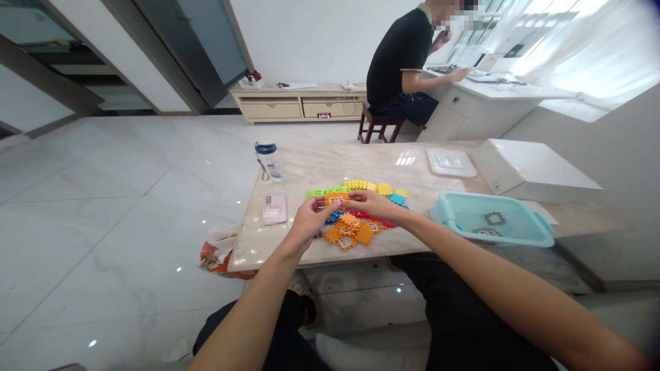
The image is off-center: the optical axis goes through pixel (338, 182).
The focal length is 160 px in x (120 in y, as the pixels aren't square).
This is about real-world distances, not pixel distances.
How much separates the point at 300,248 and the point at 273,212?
290 millimetres

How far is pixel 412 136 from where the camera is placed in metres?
1.445

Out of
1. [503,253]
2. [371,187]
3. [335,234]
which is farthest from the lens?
[503,253]

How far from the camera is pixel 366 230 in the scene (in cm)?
50.6

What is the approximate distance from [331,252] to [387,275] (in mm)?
987

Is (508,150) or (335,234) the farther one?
(508,150)

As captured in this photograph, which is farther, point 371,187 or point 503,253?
point 503,253

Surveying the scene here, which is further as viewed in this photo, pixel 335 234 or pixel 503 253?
pixel 503 253

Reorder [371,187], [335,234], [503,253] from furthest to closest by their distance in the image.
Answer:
[503,253] > [371,187] > [335,234]

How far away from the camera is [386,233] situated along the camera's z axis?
506 millimetres

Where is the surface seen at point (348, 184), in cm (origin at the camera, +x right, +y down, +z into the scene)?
(3.9, 0.9, 64.8)

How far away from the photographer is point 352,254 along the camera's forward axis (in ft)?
1.546

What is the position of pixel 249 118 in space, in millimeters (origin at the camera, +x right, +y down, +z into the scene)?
(-948, -905, 1742)

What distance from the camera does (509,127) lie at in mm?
1015

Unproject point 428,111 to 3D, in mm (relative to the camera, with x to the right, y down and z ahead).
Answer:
(648, -677, 1169)

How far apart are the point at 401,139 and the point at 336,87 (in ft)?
3.105

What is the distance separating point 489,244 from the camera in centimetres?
46.7

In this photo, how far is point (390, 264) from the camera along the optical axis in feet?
2.265

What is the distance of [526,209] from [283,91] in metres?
1.958

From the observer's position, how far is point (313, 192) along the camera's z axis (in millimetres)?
609

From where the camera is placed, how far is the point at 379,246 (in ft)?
1.586

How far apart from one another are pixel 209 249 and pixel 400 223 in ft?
2.390

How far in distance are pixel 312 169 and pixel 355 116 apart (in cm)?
150.9
